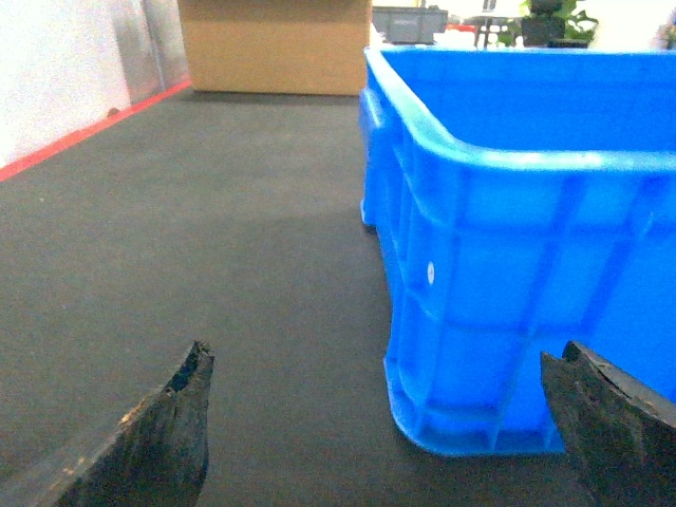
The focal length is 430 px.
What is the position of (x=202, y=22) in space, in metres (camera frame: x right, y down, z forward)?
(-0.380, -0.627, 1.104)

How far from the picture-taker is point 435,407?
0.730 feet

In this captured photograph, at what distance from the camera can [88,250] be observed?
17.22 inches

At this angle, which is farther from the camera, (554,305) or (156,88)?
(156,88)

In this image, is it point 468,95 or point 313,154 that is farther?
point 313,154

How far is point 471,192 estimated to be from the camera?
147 millimetres

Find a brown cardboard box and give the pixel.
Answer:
(275, 49)

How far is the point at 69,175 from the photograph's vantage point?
2.041ft

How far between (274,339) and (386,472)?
13.3 centimetres

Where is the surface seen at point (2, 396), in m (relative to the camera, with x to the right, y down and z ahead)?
(-0.227, 0.088, 0.278)

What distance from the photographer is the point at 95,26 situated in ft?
2.95

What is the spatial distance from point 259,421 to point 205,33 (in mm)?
1156

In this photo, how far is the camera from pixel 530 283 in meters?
0.17

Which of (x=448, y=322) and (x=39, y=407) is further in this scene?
(x=39, y=407)

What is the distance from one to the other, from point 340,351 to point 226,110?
3.092 ft

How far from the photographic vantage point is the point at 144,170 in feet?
2.12

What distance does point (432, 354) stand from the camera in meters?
0.20

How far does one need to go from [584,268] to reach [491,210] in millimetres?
46
